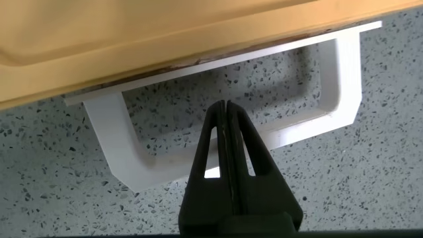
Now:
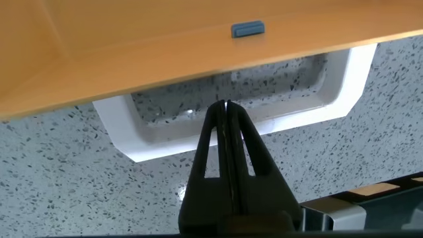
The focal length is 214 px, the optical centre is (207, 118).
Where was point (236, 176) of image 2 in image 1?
on the gripper
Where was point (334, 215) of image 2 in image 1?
out of view
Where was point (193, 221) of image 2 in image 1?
on the gripper
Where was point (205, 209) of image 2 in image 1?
on the gripper
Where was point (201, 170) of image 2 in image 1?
on the gripper
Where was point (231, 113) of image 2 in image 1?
on the gripper
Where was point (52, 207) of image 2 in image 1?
out of view
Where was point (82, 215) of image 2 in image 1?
out of view
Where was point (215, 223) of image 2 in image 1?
on the gripper
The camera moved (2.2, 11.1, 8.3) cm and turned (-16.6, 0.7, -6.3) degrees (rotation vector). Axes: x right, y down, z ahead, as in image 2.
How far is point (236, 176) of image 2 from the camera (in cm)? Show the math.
Match in image 1: it moves with the camera, so can't triangulate
Estimated depth ~ 7.6 cm
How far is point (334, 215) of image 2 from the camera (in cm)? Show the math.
Match in image 1: out of view, so can't triangulate
Estimated depth ~ 30.2 cm
